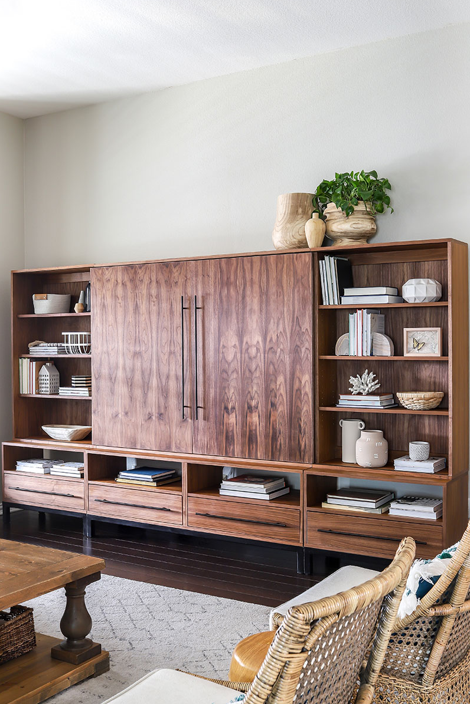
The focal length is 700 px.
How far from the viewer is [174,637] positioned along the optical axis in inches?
121

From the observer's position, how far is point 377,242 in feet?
14.0

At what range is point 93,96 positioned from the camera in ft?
17.1

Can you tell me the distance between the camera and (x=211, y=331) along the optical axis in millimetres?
4378

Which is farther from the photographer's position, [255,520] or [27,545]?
[255,520]

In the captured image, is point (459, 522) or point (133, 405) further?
point (133, 405)

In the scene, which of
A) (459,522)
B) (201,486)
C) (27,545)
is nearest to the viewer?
(27,545)

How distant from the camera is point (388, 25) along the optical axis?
157 inches

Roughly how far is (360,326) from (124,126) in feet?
8.34

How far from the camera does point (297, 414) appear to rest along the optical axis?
407 centimetres

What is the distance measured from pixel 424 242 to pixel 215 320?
1.36 meters

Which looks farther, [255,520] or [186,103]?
[186,103]

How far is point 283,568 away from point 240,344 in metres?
1.34

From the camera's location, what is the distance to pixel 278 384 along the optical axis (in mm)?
4134

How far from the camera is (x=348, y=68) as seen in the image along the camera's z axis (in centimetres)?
433

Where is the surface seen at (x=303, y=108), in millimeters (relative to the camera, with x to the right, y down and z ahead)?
(438, -1563, 4498)

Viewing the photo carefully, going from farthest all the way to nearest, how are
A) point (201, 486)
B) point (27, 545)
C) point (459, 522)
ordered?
point (201, 486)
point (459, 522)
point (27, 545)

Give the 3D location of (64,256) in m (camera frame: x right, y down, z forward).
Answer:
(-1.37, -0.77, 5.60)

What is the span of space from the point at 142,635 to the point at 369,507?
142 cm

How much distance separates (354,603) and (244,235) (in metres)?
3.69

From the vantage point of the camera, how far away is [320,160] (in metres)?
4.44

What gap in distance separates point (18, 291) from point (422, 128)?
3.16 meters

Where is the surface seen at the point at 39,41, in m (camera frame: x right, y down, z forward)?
(-1.16, -1.85, 4.17)
